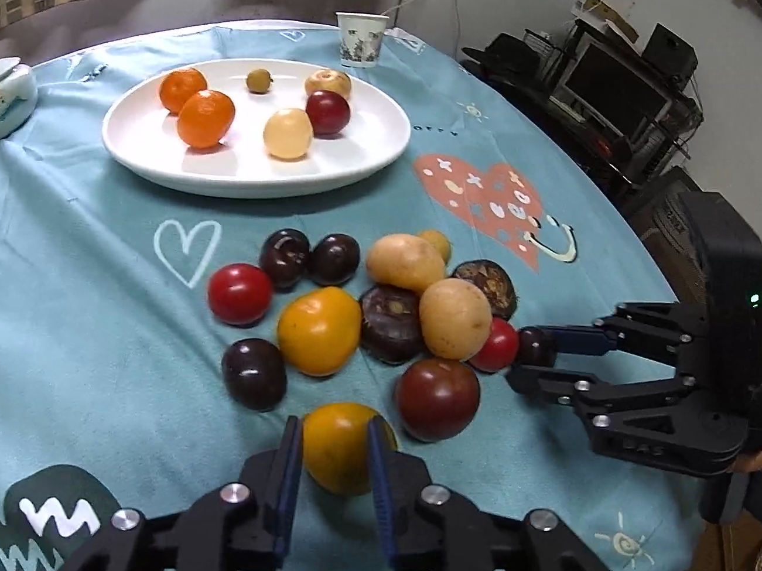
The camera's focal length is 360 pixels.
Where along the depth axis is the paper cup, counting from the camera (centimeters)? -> About 34.6 centimetres.
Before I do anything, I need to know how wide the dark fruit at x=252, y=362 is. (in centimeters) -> About 2.6 centimetres, judging by the image.
